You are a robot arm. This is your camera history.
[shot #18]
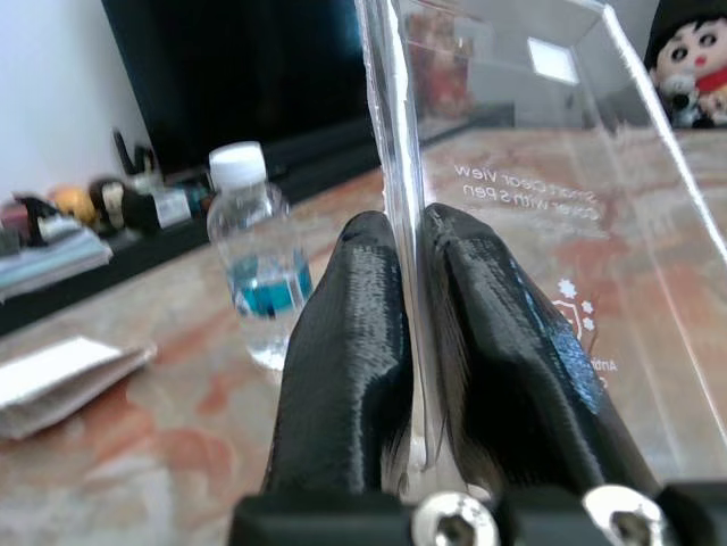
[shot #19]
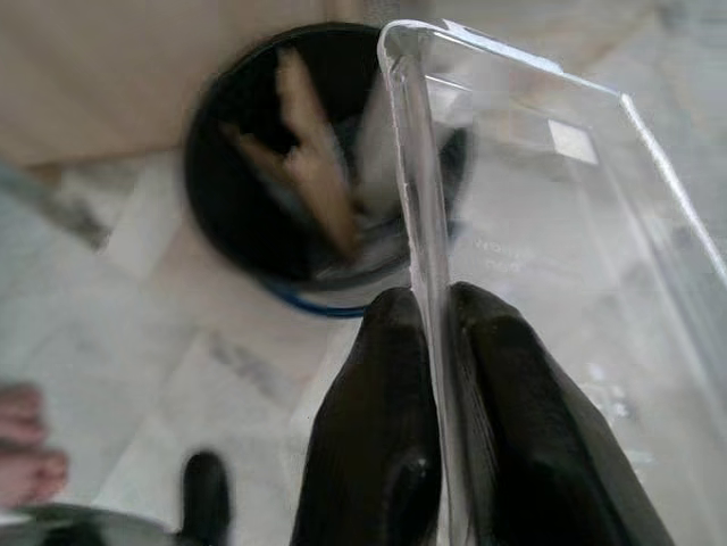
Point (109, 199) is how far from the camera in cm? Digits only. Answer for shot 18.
125.5
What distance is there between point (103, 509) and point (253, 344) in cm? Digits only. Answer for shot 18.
10.4
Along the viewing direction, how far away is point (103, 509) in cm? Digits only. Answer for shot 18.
21.9
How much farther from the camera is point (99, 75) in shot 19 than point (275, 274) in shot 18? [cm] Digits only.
28.1
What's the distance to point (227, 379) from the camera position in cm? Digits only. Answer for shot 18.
30.4
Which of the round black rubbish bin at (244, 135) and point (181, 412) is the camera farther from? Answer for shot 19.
point (181, 412)
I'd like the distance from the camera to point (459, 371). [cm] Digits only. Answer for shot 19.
7.4
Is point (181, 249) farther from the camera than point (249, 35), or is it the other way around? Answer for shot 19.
point (181, 249)
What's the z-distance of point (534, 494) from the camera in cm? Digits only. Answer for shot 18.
5.7
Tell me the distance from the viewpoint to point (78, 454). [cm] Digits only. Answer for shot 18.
25.5
